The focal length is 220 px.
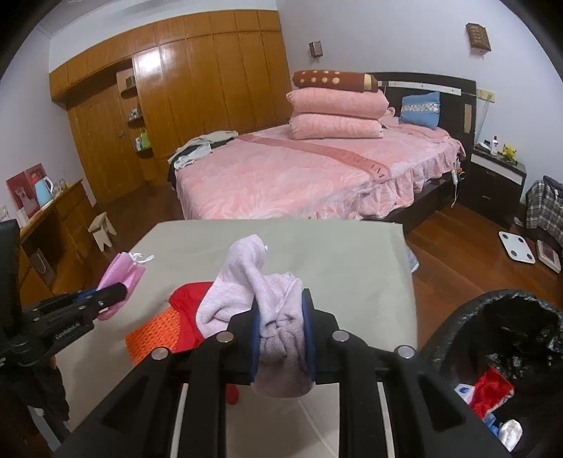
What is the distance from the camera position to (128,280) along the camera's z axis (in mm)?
187

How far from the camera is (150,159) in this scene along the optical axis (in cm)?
259.8

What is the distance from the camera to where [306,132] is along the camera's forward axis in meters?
1.228

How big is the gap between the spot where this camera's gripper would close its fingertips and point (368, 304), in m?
0.166

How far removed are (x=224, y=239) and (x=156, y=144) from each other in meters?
2.893

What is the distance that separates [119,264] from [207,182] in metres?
0.735

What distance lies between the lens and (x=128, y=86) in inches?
72.63

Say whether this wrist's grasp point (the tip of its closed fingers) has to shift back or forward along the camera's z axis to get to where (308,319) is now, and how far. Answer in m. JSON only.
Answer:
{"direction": "back", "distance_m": 0.036}

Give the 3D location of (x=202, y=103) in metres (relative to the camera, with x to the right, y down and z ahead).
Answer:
(-1.113, -1.930, 2.463)

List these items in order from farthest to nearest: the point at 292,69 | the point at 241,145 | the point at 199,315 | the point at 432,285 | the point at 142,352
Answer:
1. the point at 292,69
2. the point at 241,145
3. the point at 432,285
4. the point at 142,352
5. the point at 199,315

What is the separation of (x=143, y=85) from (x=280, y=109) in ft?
7.201

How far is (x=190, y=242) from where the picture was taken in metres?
0.424

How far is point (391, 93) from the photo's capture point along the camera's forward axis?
5.228 feet

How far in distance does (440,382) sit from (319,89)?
55.85 inches

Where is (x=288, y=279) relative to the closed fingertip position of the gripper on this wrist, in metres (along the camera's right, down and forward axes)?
(0.003, -0.013, 0.002)

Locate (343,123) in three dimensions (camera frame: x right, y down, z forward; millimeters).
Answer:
(372, -709, 1137)

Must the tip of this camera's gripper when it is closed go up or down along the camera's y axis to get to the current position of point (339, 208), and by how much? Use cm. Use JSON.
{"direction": "up", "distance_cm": 14.8}

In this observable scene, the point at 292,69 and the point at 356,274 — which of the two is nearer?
the point at 356,274

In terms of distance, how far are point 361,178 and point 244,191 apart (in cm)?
42.6

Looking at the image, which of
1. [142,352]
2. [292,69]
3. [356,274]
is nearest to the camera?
[142,352]

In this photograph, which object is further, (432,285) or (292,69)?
(292,69)

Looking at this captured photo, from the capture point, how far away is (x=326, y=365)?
0.221 ft

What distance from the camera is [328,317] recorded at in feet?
0.311

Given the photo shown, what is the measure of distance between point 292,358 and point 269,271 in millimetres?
235

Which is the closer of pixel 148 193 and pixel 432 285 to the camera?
pixel 432 285

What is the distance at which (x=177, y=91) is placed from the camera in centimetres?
218.2

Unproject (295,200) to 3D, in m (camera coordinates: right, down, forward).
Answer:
(0.042, -0.120, 0.640)
